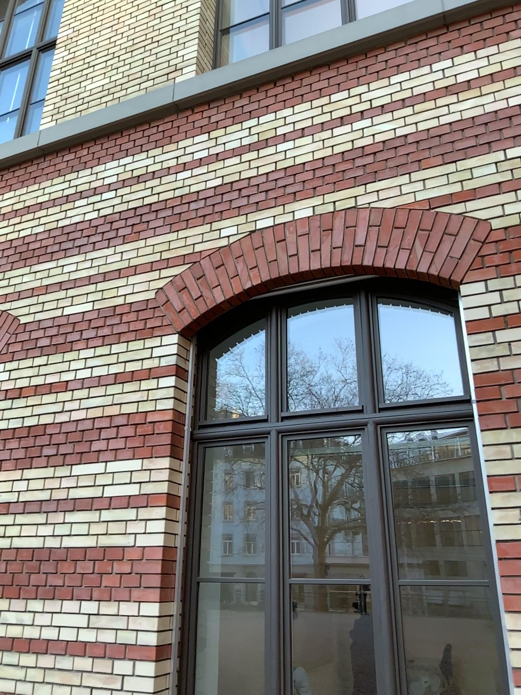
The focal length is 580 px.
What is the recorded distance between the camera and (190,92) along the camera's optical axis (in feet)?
14.2

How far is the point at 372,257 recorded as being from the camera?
329 centimetres

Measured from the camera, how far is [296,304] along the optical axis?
3729 mm

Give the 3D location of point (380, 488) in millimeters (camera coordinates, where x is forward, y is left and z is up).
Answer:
(3068, -642, -791)

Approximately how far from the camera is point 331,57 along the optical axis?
12.9 ft

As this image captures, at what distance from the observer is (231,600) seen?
4.48m

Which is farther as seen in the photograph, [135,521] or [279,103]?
[279,103]

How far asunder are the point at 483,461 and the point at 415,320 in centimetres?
136

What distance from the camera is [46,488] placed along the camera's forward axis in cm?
364

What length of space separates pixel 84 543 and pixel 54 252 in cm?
220

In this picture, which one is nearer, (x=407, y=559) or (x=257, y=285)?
(x=407, y=559)

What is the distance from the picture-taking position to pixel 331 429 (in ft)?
10.9

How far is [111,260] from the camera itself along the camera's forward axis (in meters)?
4.12

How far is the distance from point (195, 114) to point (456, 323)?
2.57m

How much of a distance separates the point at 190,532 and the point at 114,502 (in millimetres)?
479

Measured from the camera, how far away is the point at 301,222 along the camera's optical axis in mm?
3562

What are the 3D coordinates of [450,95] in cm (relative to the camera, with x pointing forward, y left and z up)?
(347, -115, 148)

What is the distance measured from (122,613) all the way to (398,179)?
2.90m

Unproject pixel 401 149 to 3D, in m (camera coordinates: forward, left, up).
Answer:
(3.47, -0.86, 1.15)

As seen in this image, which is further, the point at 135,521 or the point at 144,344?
the point at 144,344

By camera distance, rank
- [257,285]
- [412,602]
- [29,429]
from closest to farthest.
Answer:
[412,602], [257,285], [29,429]

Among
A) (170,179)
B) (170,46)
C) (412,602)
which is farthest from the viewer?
(170,46)

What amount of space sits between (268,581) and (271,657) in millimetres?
365
